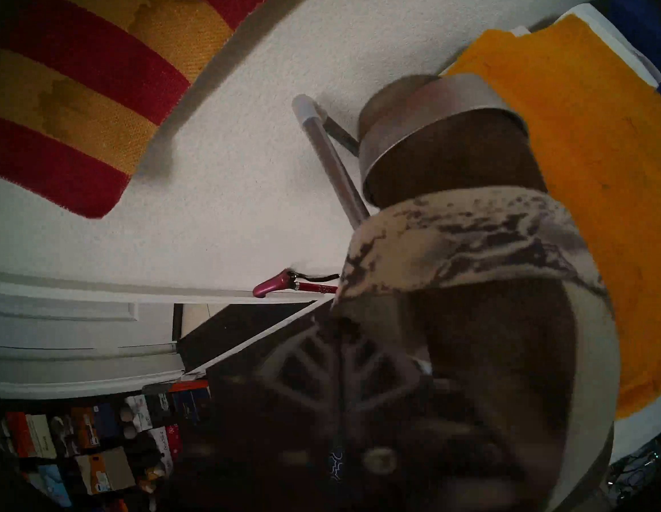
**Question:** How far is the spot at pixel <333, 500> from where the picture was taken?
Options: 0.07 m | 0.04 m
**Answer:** 0.04 m

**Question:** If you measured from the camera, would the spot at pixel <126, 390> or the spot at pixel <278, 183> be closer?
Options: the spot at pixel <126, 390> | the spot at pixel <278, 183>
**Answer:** the spot at pixel <278, 183>

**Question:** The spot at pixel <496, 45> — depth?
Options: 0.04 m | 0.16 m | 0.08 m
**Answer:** 0.16 m

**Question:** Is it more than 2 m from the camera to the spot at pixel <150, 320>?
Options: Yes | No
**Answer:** No

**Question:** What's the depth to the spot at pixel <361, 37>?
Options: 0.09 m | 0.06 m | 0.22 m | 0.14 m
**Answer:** 0.22 m

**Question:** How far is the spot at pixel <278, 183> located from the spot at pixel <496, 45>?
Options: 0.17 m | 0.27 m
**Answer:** 0.27 m

